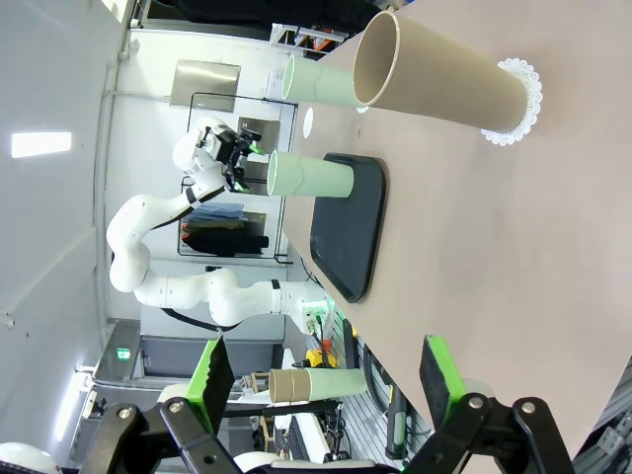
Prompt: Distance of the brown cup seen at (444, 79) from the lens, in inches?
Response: 9.9in

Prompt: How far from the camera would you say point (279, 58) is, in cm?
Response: 438.1cm

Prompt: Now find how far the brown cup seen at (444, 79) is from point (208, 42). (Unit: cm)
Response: 486.1cm

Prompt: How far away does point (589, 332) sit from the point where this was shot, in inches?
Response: 8.8in

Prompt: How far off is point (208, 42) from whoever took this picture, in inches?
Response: 160.3in

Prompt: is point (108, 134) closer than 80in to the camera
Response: No

